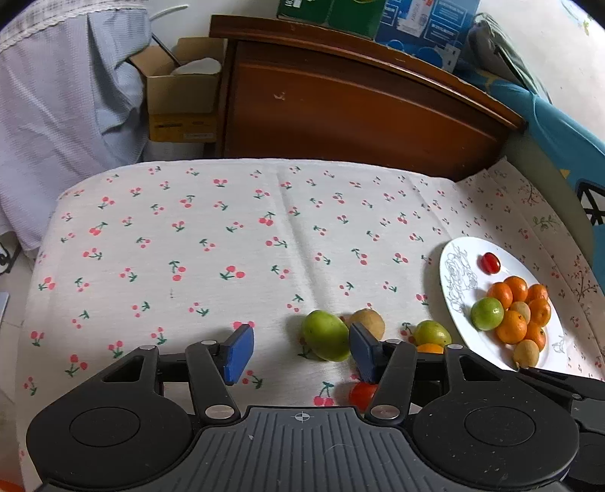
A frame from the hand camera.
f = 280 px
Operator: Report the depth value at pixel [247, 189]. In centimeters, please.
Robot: about 26.9 cm
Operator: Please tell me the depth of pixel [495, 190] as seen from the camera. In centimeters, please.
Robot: about 36.9 cm
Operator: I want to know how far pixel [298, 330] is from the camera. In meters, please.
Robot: about 0.185 m
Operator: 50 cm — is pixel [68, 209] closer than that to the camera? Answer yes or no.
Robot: yes
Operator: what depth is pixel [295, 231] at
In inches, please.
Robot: about 9.7 in
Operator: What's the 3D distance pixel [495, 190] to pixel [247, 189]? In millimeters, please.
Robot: about 381 mm
